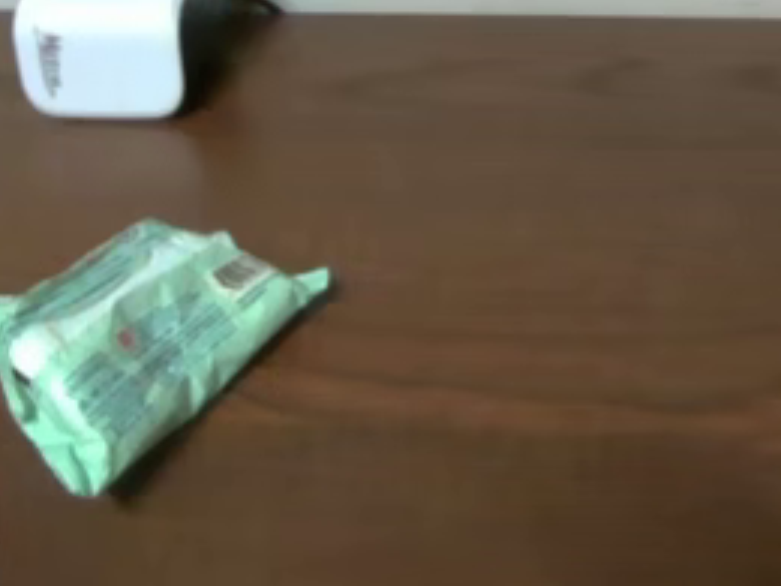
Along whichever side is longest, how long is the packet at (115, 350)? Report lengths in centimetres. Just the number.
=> 9.5
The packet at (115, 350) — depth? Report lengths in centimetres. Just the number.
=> 30.5
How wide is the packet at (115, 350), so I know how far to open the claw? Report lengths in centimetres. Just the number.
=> 6.4
